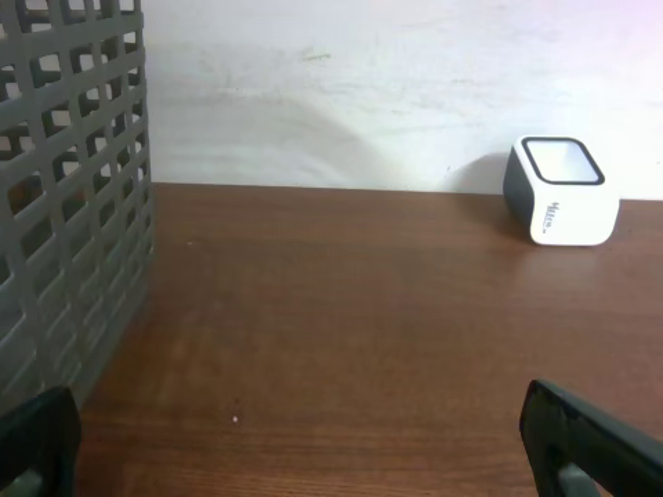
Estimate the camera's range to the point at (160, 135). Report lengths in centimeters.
About 60.7 centimeters.
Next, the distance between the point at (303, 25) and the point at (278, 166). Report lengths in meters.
About 0.181 meters.
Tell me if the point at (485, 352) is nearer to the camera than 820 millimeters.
Yes.
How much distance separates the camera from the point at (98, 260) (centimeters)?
About 26.8 centimeters.
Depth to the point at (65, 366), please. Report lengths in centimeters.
About 24.2 centimeters.
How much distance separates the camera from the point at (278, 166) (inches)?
About 24.6 inches.
